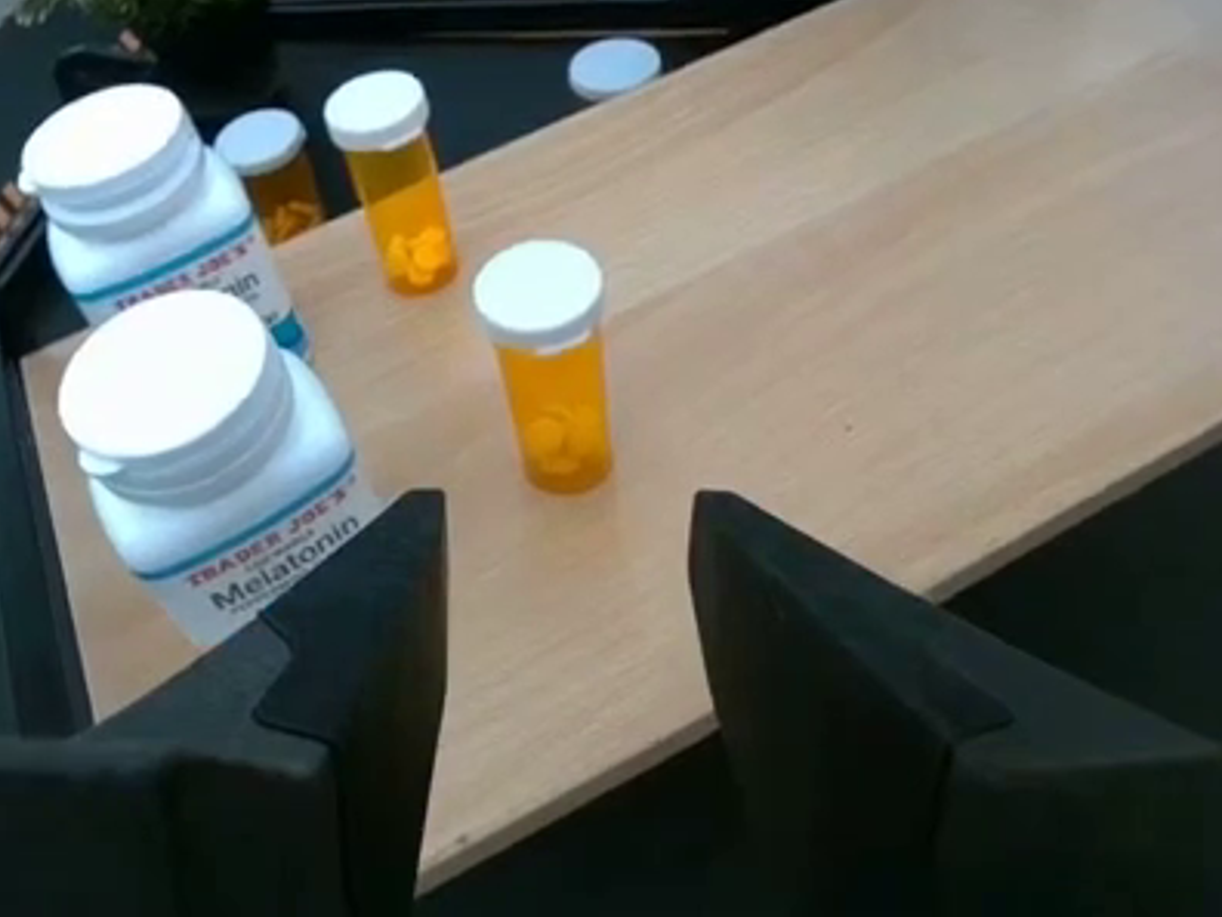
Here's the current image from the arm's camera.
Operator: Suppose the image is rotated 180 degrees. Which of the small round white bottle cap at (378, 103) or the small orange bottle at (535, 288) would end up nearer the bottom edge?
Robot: the small round white bottle cap
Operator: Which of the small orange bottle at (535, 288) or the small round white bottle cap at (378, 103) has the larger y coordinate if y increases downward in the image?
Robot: the small orange bottle
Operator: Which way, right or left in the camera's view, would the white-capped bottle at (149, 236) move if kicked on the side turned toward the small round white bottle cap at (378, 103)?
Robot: left
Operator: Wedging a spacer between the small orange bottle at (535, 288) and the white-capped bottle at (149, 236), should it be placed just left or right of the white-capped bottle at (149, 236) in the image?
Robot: right
